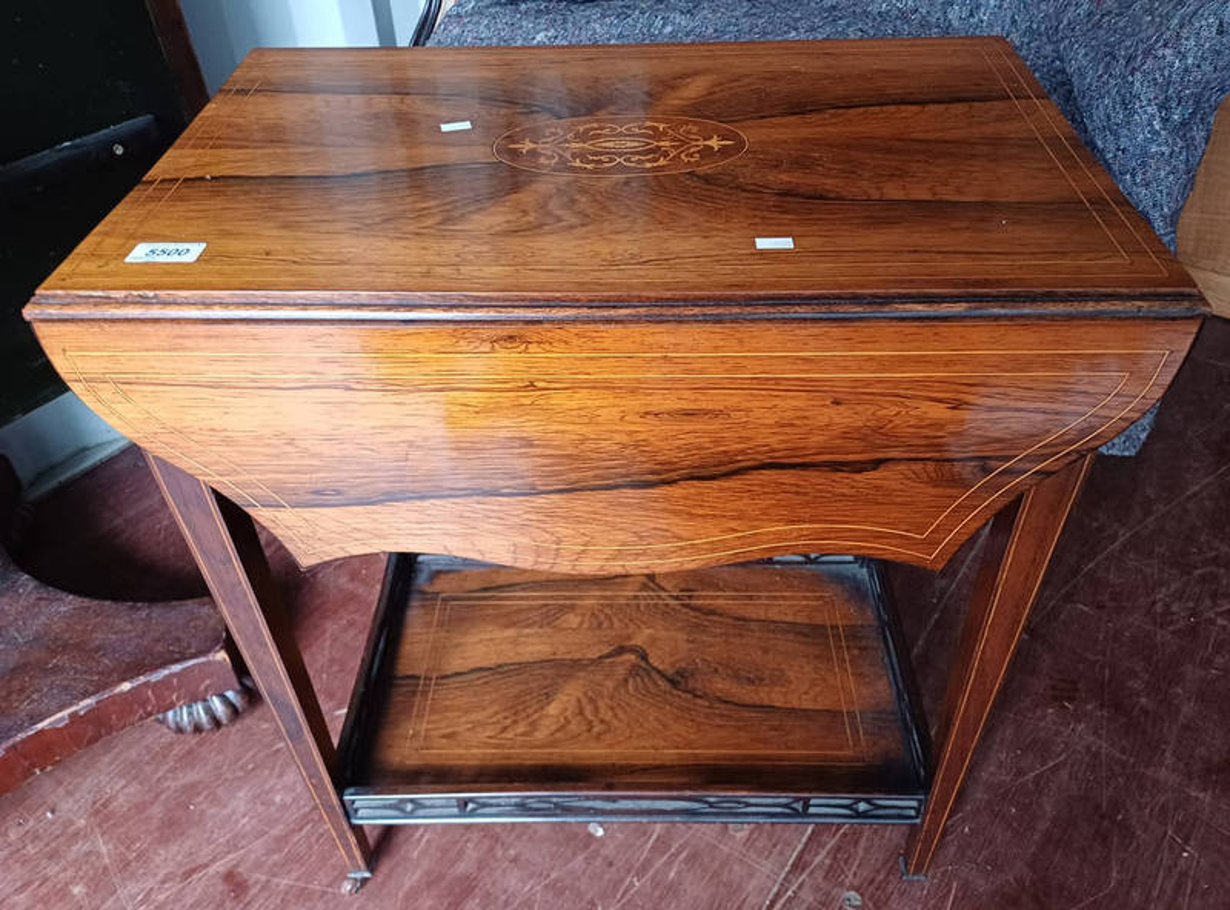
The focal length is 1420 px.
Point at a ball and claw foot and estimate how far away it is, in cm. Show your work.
Location: (206, 712)
Edges: (160, 723), (248, 700)
Size in the image = √((248 − 160)² + (723 − 700)²) = 91 px
Real size ≈ 7.0 cm
Distance from the camera = focal length × real size ÷ size in the image = 1420 × 7.0 ÷ 91 = 109.2 cm
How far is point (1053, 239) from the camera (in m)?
0.74
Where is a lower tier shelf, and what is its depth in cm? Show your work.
Location: (637, 700)
Edges: (355, 704), (909, 700)
Size in the image = √((909 − 355)² + (704 − 700)²) = 554 px
Real size ≈ 40.7 cm
Distance from the camera = focal length × real size ÷ size in the image = 1420 × 40.7 ÷ 554 = 104.3 cm
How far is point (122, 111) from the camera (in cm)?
121.0
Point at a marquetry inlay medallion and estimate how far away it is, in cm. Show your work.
Location: (620, 145)
Edges: (494, 148), (746, 142)
Size in the image = √((746 − 494)² + (148 − 142)²) = 252 px
Real size ≈ 15.0 cm
Distance from the camera = focal length × real size ÷ size in the image = 1420 × 15.0 ÷ 252 = 84.5 cm
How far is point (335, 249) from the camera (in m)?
0.74
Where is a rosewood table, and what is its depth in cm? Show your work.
Location: (626, 408)
Edges: (91, 398), (1161, 389)
Size in the image = √((1161 − 91)² + (398 − 389)²) = 1070 px
Real size ≈ 58.9 cm
Distance from the camera = focal length × real size ÷ size in the image = 1420 × 58.9 ÷ 1070 = 78.2 cm
